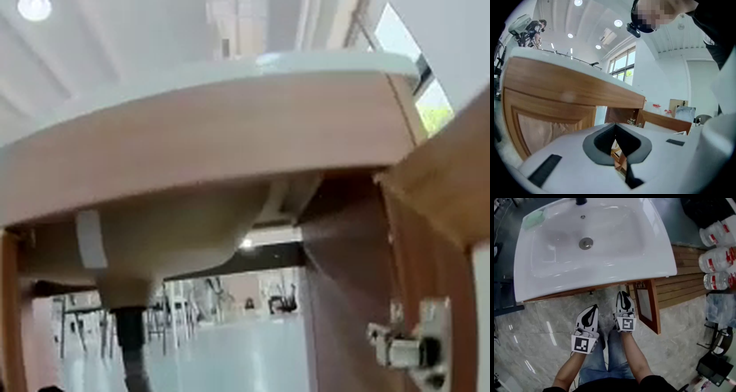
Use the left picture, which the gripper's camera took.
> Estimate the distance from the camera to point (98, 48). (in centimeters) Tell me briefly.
In camera coordinates, point (98, 48) has a depth of 513 cm.
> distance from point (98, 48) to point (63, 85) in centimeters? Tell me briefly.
The 3D distance between point (98, 48) and point (63, 85) comes to 132 cm.
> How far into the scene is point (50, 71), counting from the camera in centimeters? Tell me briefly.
The z-distance from the camera to point (50, 71) is 511 cm.
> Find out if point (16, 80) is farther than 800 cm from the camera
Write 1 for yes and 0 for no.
0
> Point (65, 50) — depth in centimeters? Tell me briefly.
The depth at point (65, 50) is 487 cm.
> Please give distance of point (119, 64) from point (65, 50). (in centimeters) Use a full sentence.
Measured point to point, point (119, 64) and point (65, 50) are 120 cm apart.
